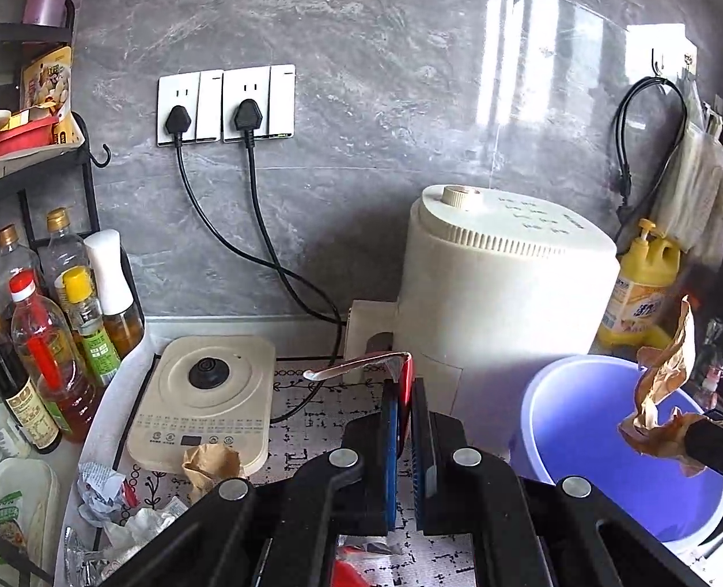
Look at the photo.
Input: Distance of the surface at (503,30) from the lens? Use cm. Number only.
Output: 33.6
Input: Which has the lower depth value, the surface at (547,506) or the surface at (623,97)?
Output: surface at (547,506)
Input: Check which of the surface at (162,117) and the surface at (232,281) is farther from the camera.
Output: surface at (232,281)
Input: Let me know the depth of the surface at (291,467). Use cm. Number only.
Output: 34.6
